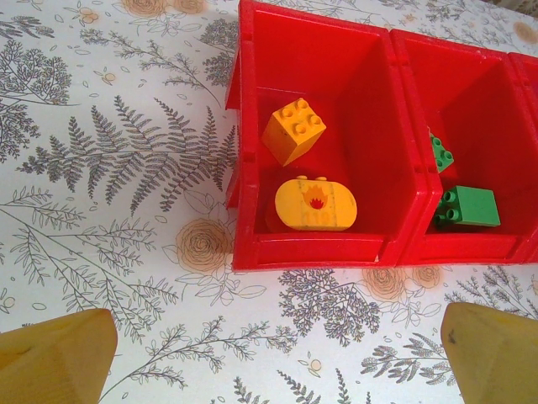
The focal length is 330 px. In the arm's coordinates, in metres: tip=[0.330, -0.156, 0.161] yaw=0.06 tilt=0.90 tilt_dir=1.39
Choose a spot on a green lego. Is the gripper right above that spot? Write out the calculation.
Green lego: pixel (464, 205)
Going straight down, the gripper lands at: (217, 335)
Error right in the image: about 0.195 m
Error up in the image: about 0.098 m
Image right, in the arm's axes = (cos(yaw), sin(yaw)) = (cos(0.06), sin(0.06)) = (0.998, 0.060)
Image up, in the arm's axes = (-sin(yaw), cos(yaw)) = (-0.060, 0.998)
Move = error right * image right + error up * image up = 0.195 * (0.998, 0.060) + 0.098 * (-0.060, 0.998) = (0.189, 0.110) m
Target = tip + move = (0.330, -0.156) + (0.189, 0.110) = (0.519, -0.046) m
Length of the move = sqrt(0.189^2 + 0.110^2) = 0.219 m
Lined up (within 0.02 m)? 0.219 >= 0.02, so no
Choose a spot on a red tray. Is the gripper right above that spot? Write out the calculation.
Red tray: pixel (378, 98)
Going straight down, the gripper lands at: (217, 335)
Error right in the image: about 0.106 m
Error up in the image: about 0.167 m
Image right, in the arm's axes = (cos(yaw), sin(yaw)) = (cos(0.06), sin(0.06)) = (0.998, 0.060)
Image up, in the arm's axes = (-sin(yaw), cos(yaw)) = (-0.060, 0.998)
Move = error right * image right + error up * image up = 0.106 * (0.998, 0.060) + 0.167 * (-0.060, 0.998) = (0.096, 0.173) m
Target = tip + move = (0.330, -0.156) + (0.096, 0.173) = (0.426, 0.017) m
Length of the move = sqrt(0.096^2 + 0.173^2) = 0.198 m
Lined up (within 0.02 m)? 0.198 >= 0.02, so no
